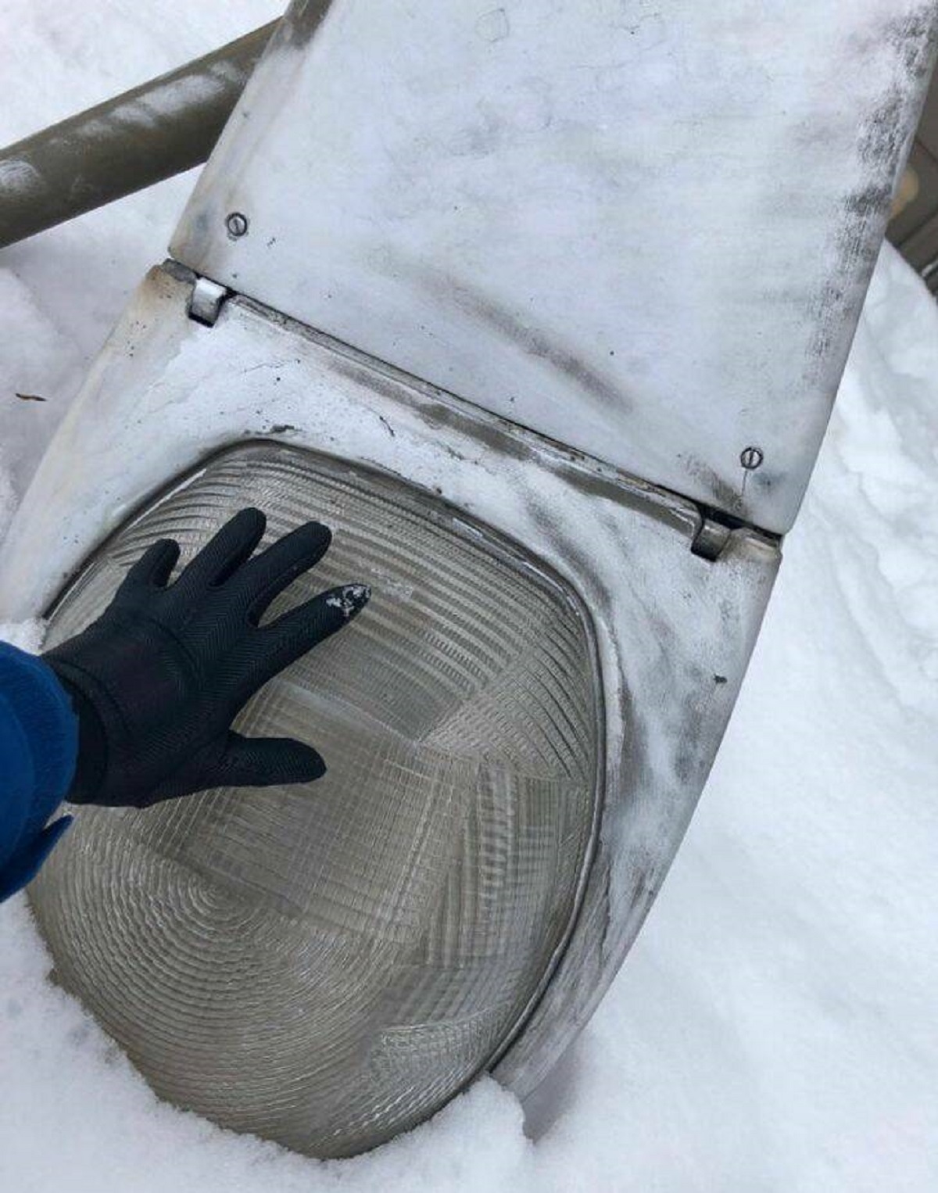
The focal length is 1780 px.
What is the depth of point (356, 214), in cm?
102.2
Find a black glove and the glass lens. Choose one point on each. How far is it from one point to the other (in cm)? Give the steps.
Black glove: at (195, 667), depth ≈ 92.8 cm
Glass lens: at (352, 859), depth ≈ 91.4 cm
Gap across the image ≈ 12.9 cm
Depth gap = 92.8 - 91.4 = 1.4 cm
Distance = √(gap across the image² + depth gap²) = √(12.9² + 1.4²) = 13.0 cm
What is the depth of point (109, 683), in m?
0.911
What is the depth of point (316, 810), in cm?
91.4
